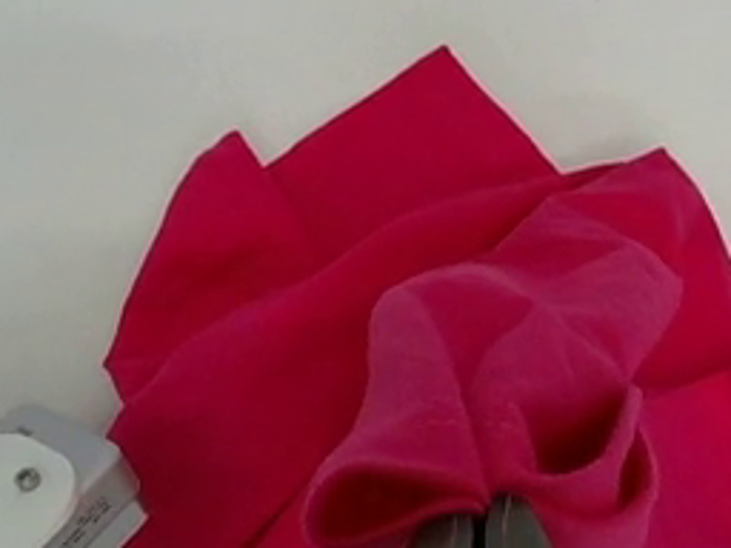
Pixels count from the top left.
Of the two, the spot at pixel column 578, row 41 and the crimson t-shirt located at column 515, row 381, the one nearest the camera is the crimson t-shirt located at column 515, row 381.
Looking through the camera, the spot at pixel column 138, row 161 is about 50.6cm away.
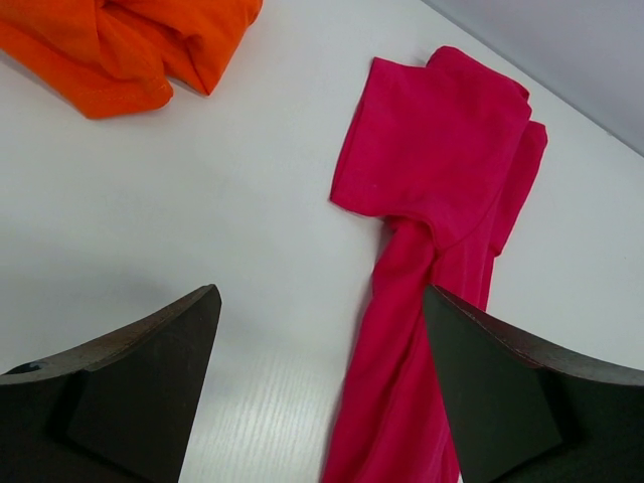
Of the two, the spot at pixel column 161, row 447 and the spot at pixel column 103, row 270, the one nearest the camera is the spot at pixel column 161, row 447.
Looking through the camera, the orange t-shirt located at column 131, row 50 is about 24.6cm away.
